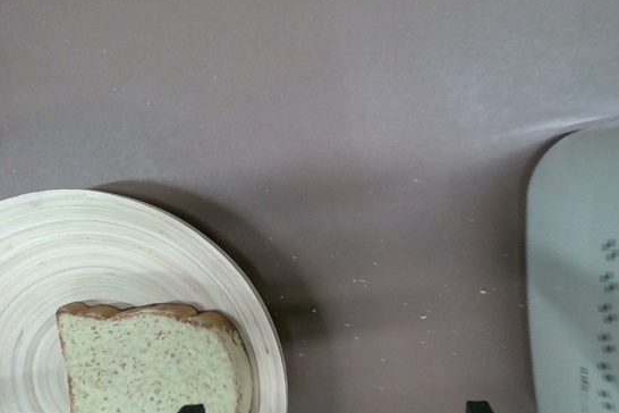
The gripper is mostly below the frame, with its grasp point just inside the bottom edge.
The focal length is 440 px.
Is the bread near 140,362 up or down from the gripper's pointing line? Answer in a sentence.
You'd move down.
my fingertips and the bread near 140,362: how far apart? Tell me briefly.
0.233 m, roughly.
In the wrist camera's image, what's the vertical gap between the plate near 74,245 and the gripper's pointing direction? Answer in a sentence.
Moving 0.045 m up aligns it.
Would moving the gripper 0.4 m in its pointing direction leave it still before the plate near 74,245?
No
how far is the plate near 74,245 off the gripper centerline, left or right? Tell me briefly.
About 0.202 m to the left, I think.
